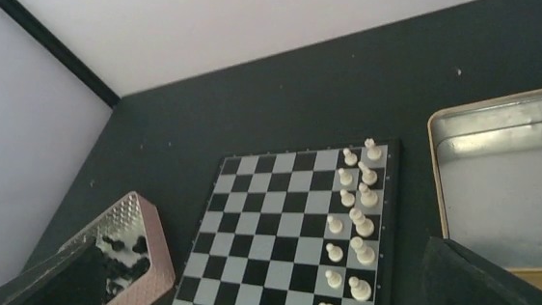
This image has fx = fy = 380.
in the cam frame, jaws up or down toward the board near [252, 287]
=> In the picture, down.
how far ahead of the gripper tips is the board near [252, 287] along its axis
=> 24.6 cm more.
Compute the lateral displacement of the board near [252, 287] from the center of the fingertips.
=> Close to 0.7 cm left.
